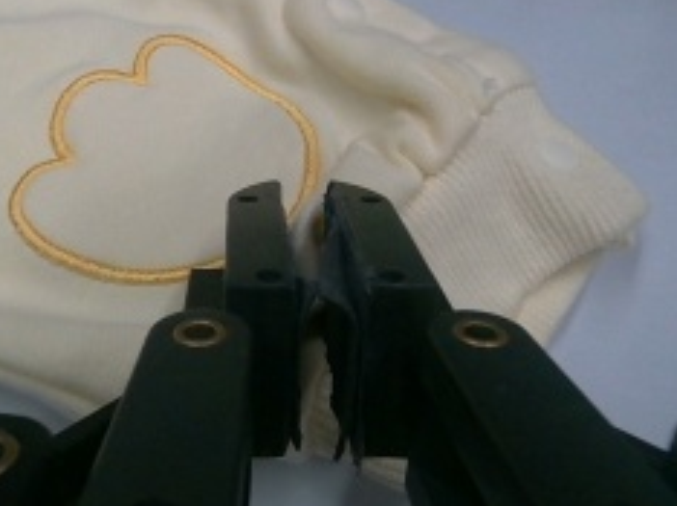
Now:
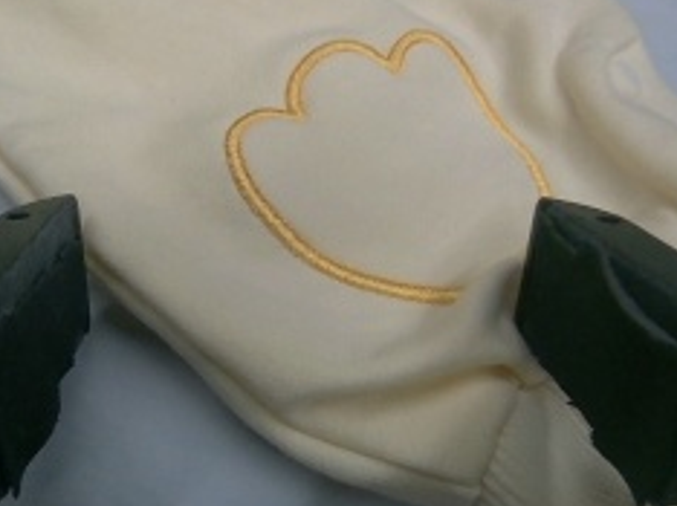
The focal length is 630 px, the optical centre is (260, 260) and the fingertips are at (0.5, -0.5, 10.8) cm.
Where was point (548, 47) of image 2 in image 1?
[272, 4]
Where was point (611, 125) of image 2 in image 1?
[338, 55]
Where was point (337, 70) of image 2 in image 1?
[89, 104]
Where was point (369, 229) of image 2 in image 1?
[161, 229]
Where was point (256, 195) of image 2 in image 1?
[51, 247]
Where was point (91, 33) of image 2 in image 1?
out of view
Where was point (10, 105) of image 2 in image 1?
out of view
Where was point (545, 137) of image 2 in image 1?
[296, 81]
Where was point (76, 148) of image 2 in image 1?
out of view
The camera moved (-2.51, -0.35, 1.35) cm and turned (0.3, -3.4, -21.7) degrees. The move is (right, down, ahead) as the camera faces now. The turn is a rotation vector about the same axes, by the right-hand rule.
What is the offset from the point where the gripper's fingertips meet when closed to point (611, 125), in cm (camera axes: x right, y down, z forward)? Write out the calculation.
In image 1: (338, 55)
Lens distortion: small
With the camera's turn undone = (338, 55) rotated by (-0.3, 3.4, 21.7) degrees = (446, 107)
Parallax in x = 446 - 611 = -165 px
Pixels from centre = 446 - 260 = 186 px
Depth = (focal length * move right - pixels from centre * move ahead) / parallax = (630 * (-2.51) - 186 * 1.35) / (-165) = (-1581.3 - 251.1) / (-165) = -1832.4 / (-165) = 11.1 cm
Right of the camera = (x - centre x) * depth / focal length = (611 - 260) * 11.1 / 630 = 6.2 cm
Down from the camera = (y - centre y) * depth / focal length = (125 - 260) * 11.1 / 630 = -2.4 cm
Offset = (right, down, depth) - fingertips = (6.2, -2.4, 11.1) - (0.5, -0.5, 10.8) = (5.7, -1.9, 0.3) cm
Would the fingertips close on that exact spot? no
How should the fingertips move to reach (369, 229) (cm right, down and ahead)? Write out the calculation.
In image 1: (161, 229)
Lens distortion: small
With the camera's turn undone = (161, 229) rotated by (-0.3, 3.4, 21.7) degrees = (216, 205)
Parallax in x = 216 - 369 = -153 px
Pixels from centre = 216 - 260 = -44 px
Depth = (focal length * move right - pixels from centre * move ahead) / parallax = (630 * (-2.51) - (-44) * 1.35) / (-153) = (-1581.3 - (-59.4)) / (-153) = -1521.9 / (-153) = 9.9 cm
Right of the camera = (x - centre x) * depth / focal length = (369 - 260) * 9.9 / 630 = 1.7 cm
Down from the camera = (y - centre y) * depth / focal length = (229 - 260) * 9.9 / 630 = -0.5 cm
Offset = (right, down, depth) - fingertips = (1.7, -0.5, 9.9) - (0.5, -0.5, 10.8) = (1.2, 0.0, -0.9) cm
Would the fingertips close on that exact spot? yes
